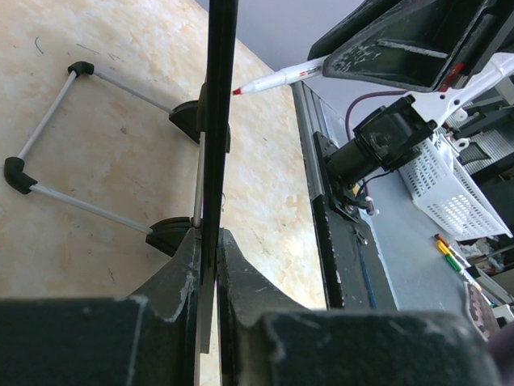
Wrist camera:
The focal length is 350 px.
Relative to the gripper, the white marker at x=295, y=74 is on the right.
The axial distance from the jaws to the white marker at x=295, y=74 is 11 cm.
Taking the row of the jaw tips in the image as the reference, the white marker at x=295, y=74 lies above it.
